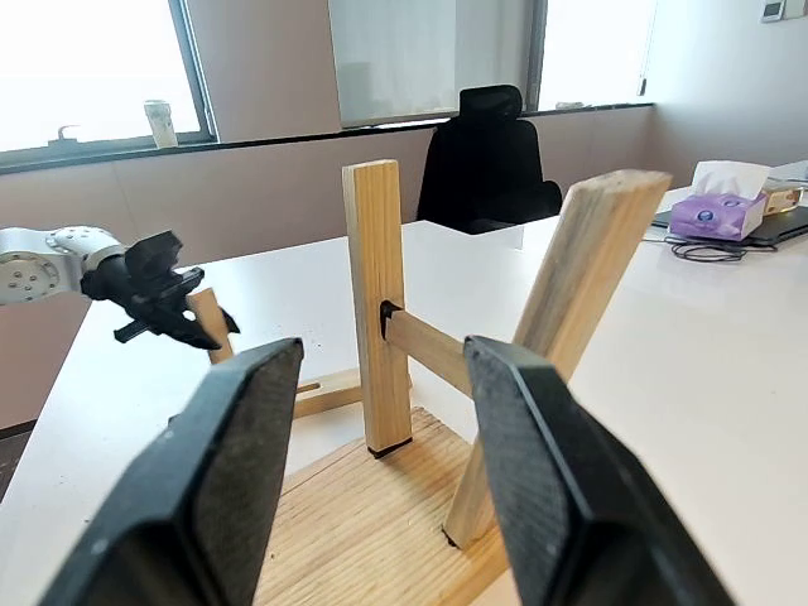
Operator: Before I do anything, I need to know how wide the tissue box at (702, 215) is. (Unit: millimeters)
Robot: 80 millimetres
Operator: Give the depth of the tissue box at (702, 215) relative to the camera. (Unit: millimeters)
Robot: 691 millimetres
